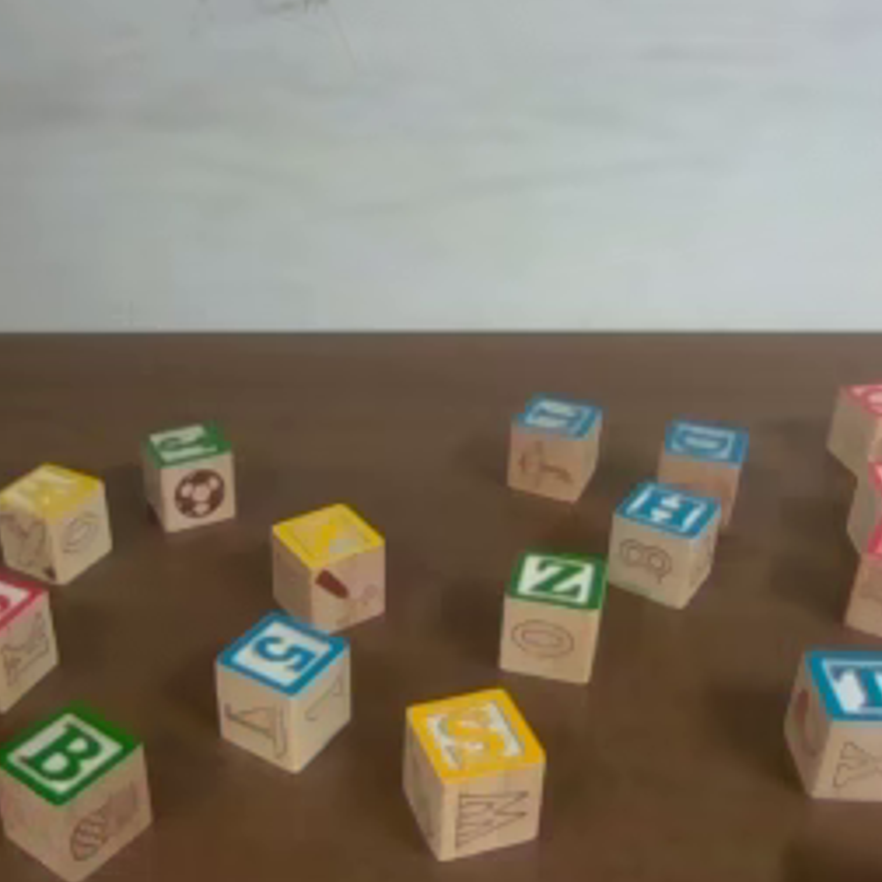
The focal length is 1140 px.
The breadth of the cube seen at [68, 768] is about 42 mm.
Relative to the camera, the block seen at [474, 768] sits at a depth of 300 mm.
